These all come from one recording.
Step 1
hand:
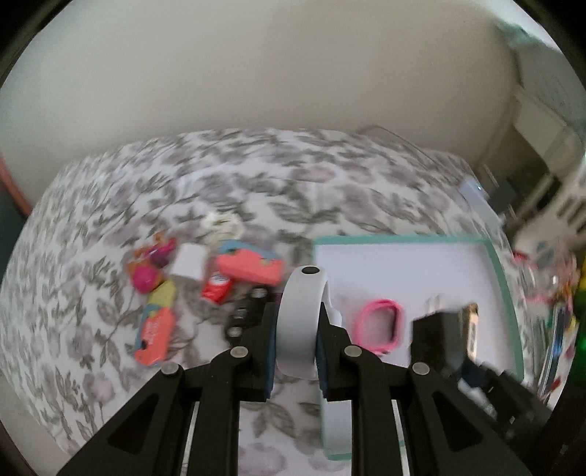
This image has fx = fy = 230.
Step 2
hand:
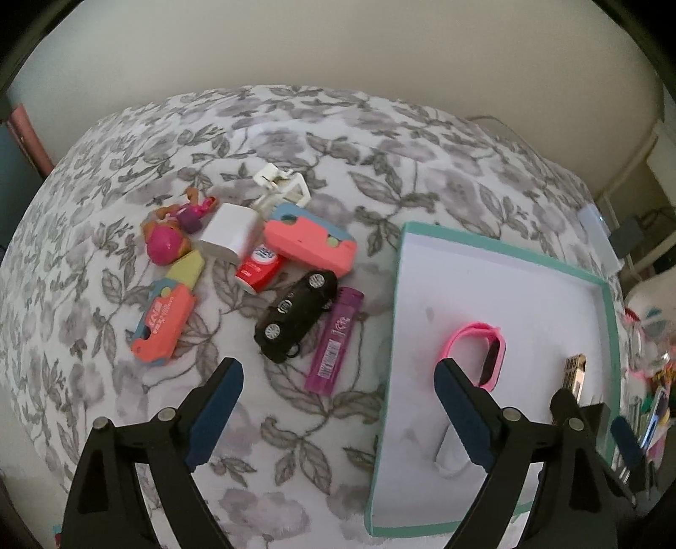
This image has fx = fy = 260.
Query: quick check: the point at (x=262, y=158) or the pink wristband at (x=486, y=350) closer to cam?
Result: The pink wristband at (x=486, y=350)
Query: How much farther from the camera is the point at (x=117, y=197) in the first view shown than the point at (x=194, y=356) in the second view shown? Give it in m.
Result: 0.151m
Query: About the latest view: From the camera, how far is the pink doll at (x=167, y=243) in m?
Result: 0.186m
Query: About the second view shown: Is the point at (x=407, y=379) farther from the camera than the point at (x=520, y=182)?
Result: No
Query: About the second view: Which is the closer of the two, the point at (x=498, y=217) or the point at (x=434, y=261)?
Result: The point at (x=434, y=261)
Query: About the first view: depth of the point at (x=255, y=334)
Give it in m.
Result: 0.092m
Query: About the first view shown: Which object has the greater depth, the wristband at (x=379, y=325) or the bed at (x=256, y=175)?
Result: The bed
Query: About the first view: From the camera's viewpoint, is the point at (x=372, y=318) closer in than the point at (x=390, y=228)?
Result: Yes
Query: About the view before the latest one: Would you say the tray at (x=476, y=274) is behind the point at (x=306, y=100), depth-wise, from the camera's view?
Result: No
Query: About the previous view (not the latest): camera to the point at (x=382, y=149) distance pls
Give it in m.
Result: 0.394m
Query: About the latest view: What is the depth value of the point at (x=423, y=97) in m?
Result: 0.340m
